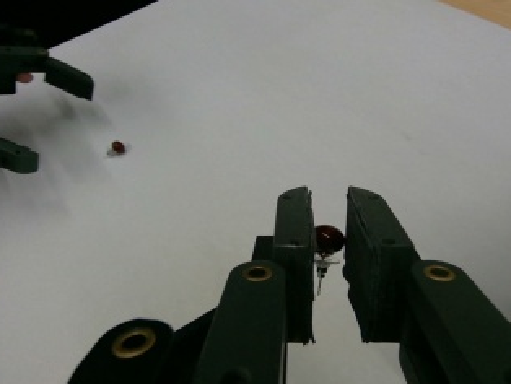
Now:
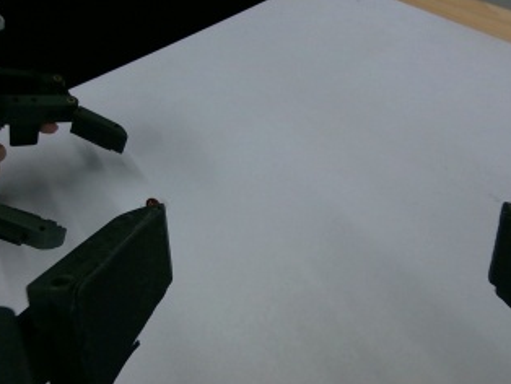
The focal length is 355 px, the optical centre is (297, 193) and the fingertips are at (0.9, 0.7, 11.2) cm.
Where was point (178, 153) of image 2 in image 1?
[143, 104]
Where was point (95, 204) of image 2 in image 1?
[69, 147]
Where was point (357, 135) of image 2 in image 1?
[298, 87]
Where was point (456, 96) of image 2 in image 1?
[389, 52]
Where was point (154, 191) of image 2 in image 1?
[120, 135]
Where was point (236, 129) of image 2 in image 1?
[195, 82]
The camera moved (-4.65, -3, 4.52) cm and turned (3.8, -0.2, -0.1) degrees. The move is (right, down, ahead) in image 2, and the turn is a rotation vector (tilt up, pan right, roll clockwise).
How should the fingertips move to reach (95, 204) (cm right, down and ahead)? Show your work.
Match in image 1: (69, 147)
Lens distortion: small
With the camera's turn undone = (69, 147) rotated by (-3.8, 0.2, 0.1) degrees = (72, 170)
Parallax in y = 170 - 204 = -34 px
Pixels from centre = 170 - 193 = -23 px
Depth = (focal length * move down - pixels from centre * move ahead) / parallax = (355 * (-3) - (-23) * 4.52) / (-34) = (-1065 - (-103.96)) / (-34) = -961.04 / (-34) = 28.3 cm
Right of the camera = (x - centre x) * depth / focal length = (95 - 297) * 28.3 / 355 = -16.1 cm
Down from the camera = (y - centre y) * depth / focal length = (204 - 193) * 28.3 / 355 = 0.9 cm
From the fingertips = (right, down, depth) - fingertips = (-16.1, 0.9, 28.3) - (0.9, 0.7, 11.2) = (-17.0, 0.2, 17.1) cm
Is that point where the fingertips would close? no
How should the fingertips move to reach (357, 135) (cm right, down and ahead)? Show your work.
Match in image 1: (298, 87)
Lens distortion: small
With the camera's turn undone = (298, 87) rotated by (-3.8, 0.2, 0.1) degrees = (299, 112)
Parallax in x = 299 - 357 = -58 px
Pixels from centre = 299 - 297 = 2 px
Depth = (focal length * move right - pixels from centre * move ahead) / parallax = (355 * (-4.65) - 2 * 4.52) / (-58) = (-1650.75 - 9.04) / (-58) = -1659.79 / (-58) = 28.6 cm
Right of the camera = (x - centre x) * depth / focal length = (357 - 297) * 28.6 / 355 = 4.8 cm
Down from the camera = (y - centre y) * depth / focal length = (135 - 193) * 28.6 / 355 = -4.7 cm
From the fingertips = (right, down, depth) - fingertips = (4.8, -4.7, 28.6) - (0.9, 0.7, 11.2) = (3.9, -5.4, 17.4) cm
Is that point where the fingertips would close? no
